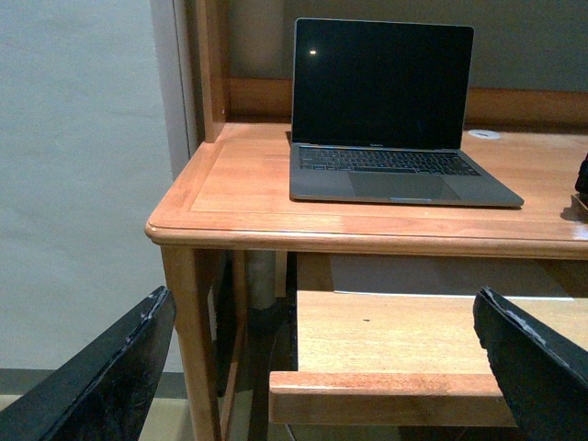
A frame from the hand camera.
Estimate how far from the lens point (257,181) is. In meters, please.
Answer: 0.493m
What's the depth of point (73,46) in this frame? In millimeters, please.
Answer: 554mm
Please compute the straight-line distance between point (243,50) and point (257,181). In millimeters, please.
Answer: 407mm
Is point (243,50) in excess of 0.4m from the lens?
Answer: yes
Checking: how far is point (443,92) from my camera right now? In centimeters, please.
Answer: 60.2cm
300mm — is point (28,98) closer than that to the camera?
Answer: no
